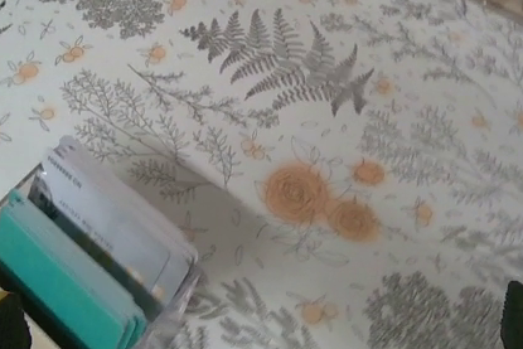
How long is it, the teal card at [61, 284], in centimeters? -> Approx. 9.1 centimetres.
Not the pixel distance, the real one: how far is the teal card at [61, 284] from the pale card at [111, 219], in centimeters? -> Approx. 3.7 centimetres.
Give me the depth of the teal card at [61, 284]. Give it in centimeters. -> Approx. 22.8 centimetres.
